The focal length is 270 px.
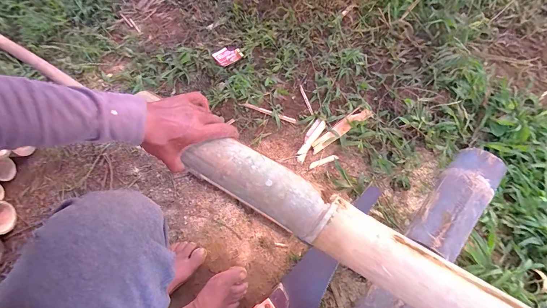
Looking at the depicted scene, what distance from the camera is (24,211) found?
0.720m

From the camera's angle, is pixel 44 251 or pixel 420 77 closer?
pixel 44 251

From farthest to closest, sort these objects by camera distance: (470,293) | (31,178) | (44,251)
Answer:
(31,178) → (470,293) → (44,251)

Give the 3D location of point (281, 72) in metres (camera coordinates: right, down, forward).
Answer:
(0.026, -0.260, 0.868)

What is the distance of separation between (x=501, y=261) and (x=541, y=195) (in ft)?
0.668

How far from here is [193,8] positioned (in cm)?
103.0

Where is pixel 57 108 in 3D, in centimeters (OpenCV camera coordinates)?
(-24.6, -5.2, 30.8)

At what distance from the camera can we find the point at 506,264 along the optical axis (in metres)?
0.621

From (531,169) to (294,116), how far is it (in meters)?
0.633

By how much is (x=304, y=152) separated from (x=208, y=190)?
0.285 m

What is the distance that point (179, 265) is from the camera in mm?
624

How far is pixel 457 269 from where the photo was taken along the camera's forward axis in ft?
1.162

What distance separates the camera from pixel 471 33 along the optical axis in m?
0.926

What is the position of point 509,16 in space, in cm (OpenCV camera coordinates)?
(85.7, -49.8, 98.3)

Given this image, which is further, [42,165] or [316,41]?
[316,41]

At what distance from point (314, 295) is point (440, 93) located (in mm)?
679

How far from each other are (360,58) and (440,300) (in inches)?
29.08

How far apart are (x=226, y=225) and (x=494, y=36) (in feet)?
3.573

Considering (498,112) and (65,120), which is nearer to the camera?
(65,120)

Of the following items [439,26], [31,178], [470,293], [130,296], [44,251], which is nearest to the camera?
[44,251]

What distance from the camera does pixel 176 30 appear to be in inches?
38.80

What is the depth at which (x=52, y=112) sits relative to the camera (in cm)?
30.5

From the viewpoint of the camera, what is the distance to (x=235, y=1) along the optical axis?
1.024 metres
